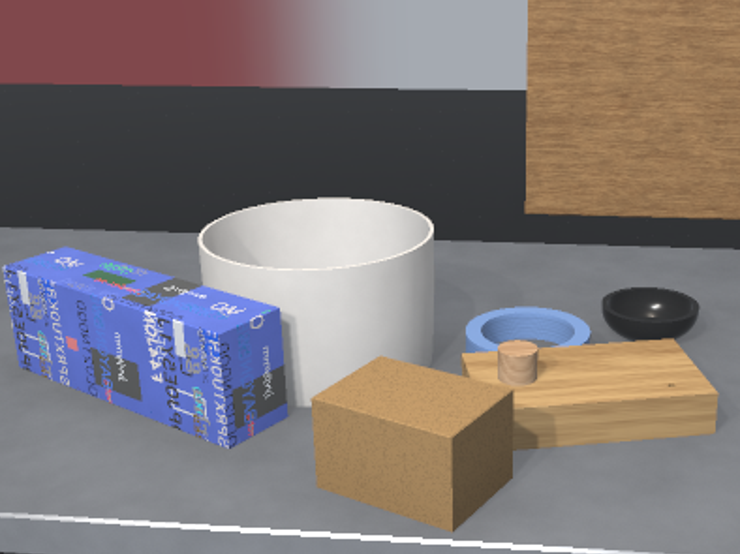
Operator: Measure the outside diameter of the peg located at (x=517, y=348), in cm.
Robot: 2.8 cm
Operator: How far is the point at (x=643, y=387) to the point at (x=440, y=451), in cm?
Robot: 19.1 cm
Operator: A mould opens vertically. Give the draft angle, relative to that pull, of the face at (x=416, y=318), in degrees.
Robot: 2 degrees
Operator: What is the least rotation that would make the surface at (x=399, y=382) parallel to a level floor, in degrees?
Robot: 0 degrees
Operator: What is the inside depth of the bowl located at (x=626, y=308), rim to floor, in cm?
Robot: 2.2 cm
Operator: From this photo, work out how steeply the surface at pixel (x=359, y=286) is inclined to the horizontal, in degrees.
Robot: 90 degrees
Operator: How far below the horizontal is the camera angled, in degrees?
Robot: 20 degrees
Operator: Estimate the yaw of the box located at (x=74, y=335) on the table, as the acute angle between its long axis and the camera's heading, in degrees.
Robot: 49 degrees
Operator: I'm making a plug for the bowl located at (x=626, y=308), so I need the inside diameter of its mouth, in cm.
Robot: 7.2 cm
